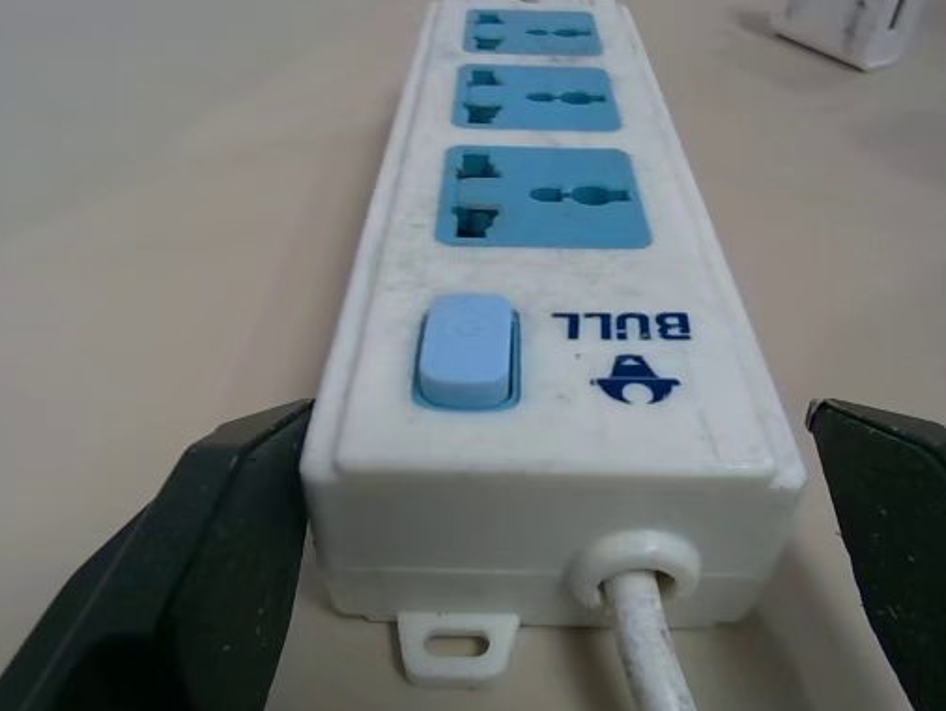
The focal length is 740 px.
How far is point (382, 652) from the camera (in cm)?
10.0
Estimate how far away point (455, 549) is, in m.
0.087
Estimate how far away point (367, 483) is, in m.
0.079
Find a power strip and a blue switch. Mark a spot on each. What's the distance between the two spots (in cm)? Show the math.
Power strip: at (552, 416), depth ≈ 8.3 cm
Blue switch: at (468, 354), depth ≈ 8.6 cm
Difference in the image plane ≈ 1.2 cm
Depth difference = 8.6 − 8.3 = 0.3 cm
Total distance = √(difference in the image plane² + depth difference²) = √(1.2² + 0.3²) = 1.2 cm
